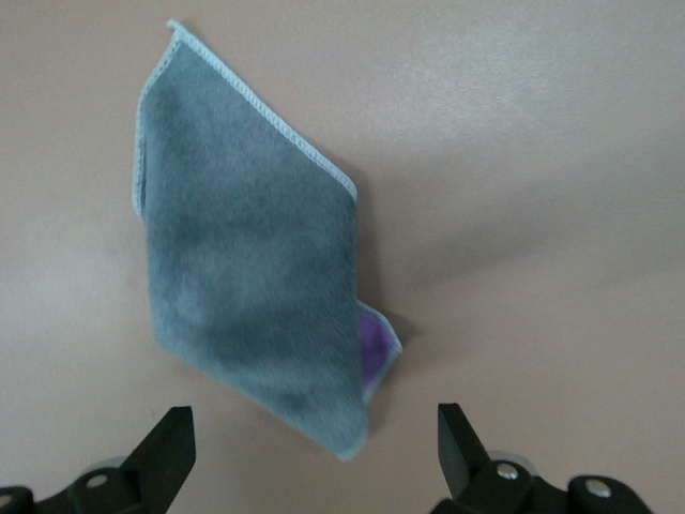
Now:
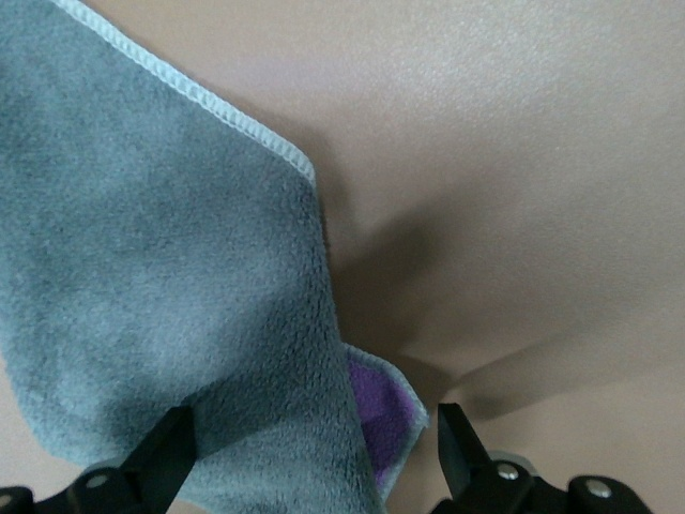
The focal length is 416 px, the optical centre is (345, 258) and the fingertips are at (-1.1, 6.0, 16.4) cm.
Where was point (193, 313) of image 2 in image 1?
[272, 265]
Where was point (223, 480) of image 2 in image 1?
[266, 375]
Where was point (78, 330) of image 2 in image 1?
[197, 266]
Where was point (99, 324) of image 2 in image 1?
[209, 265]
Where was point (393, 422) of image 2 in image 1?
[380, 351]
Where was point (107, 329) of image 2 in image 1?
[214, 268]
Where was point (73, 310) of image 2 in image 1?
[196, 253]
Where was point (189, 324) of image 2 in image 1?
[268, 272]
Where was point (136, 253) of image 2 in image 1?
[240, 225]
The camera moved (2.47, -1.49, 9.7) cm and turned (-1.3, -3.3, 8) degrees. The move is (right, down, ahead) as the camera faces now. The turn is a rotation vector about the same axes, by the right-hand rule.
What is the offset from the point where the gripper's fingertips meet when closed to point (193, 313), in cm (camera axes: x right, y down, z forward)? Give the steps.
Match in image 1: (272, 265)
Lens distortion: small
Corrected for the turn = (272, 265) rotated by (1.3, 3.3, -8) degrees = (297, 264)
Shift in x = 297 - 193 = 104 px
Pixels from centre = 297 - 345 = -48 px
Depth = (focal length * move right - pixels from centre * move ahead) / shift = (416 * 2.47 - (-48) * 9.7) / 104 = (1027.52 - (-465.6)) / 104 = 1493.12 / 104 = 14.4 cm
Right of the camera = (x - centre x) * depth / focal length = (193 - 345) * 14.4 / 416 = -5.3 cm
Down from the camera = (y - centre y) * depth / focal length = (313 - 258) * 14.4 / 416 = 1.9 cm
From the fingertips = (right, down, depth) - fingertips = (-5.3, 1.9, 14.4) - (-1.1, 6.0, 16.4) = (-4.2, -4.1, -2.0) cm
Would closing now pinch that exact spot? no
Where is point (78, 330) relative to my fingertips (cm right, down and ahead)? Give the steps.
Match in image 1: (197, 266)
Lens distortion: small
Corrected for the turn = (197, 266) rotated by (1.3, 3.3, -8) degrees = (225, 275)
Shift in x = 225 - 78 = 147 px
Pixels from centre = 225 - 345 = -120 px
Depth = (focal length * move right - pixels from centre * move ahead) / shift = (416 * 2.47 - (-120) * 9.7) / 147 = (1027.52 - (-1164)) / 147 = 2191.52 / 147 = 14.9 cm
Right of the camera = (x - centre x) * depth / focal length = (78 - 345) * 14.9 / 416 = -9.6 cm
Down from the camera = (y - centre y) * depth / focal length = (330 - 258) * 14.9 / 416 = 2.6 cm
From the fingertips = (right, down, depth) - fingertips = (-9.6, 2.6, 14.9) - (-1.1, 6.0, 16.4) = (-8.5, -3.4, -1.5) cm
Would closing now pinch that exact spot? no
